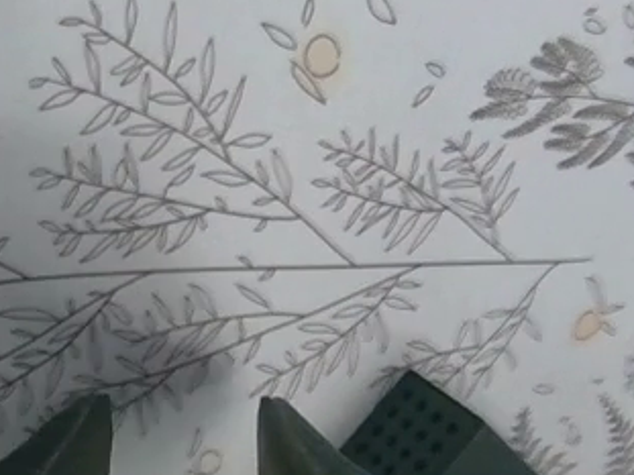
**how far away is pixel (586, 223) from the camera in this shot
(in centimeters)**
19.8 centimeters, roughly.

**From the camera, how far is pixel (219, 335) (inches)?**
6.0 inches from the camera.

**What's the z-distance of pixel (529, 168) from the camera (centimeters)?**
The camera is 18.3 centimeters from pixel (529, 168).

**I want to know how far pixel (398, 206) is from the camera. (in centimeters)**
About 16.7 centimeters.

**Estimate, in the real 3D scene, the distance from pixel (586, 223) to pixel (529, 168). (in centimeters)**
It's about 2.6 centimeters.

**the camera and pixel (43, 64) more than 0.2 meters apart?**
No

